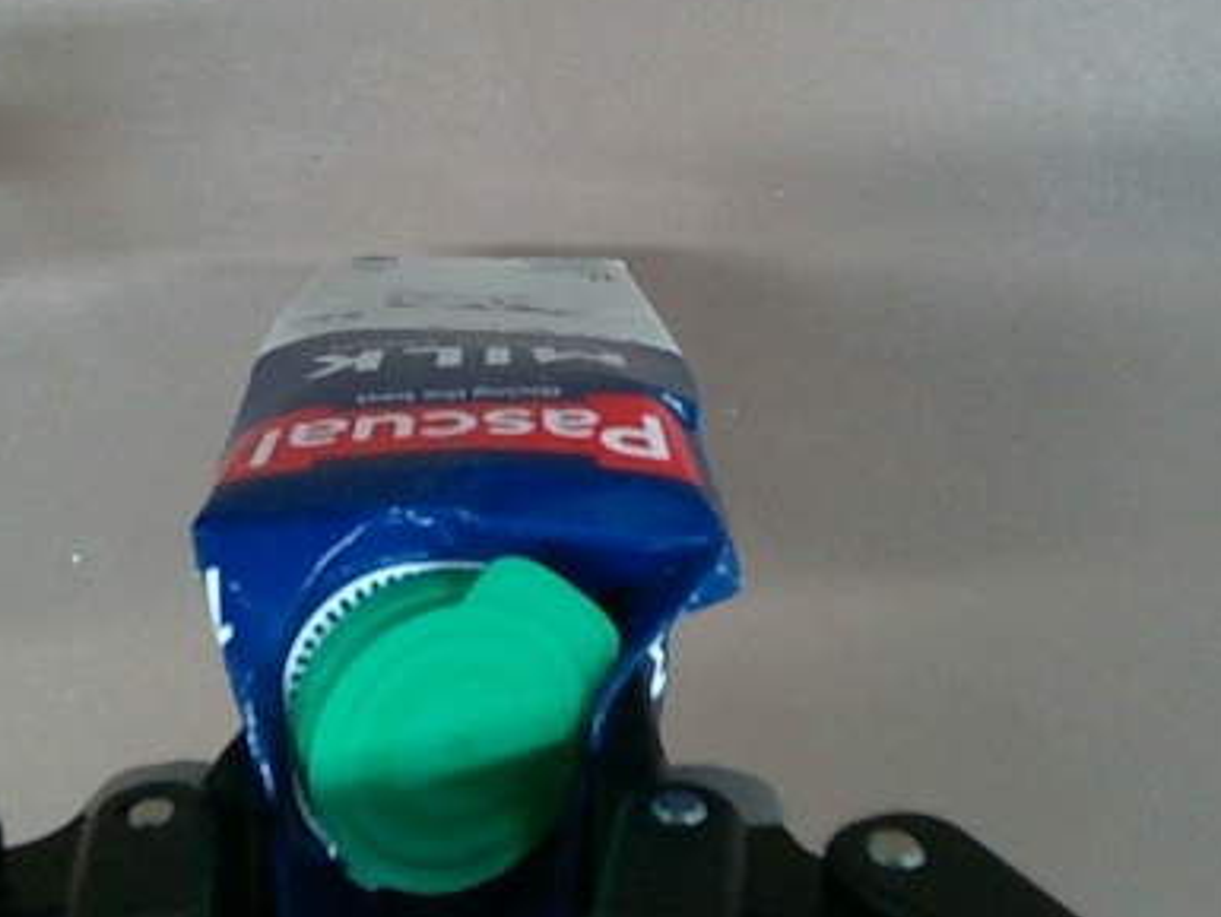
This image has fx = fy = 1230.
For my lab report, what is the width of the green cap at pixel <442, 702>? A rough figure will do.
1 inch
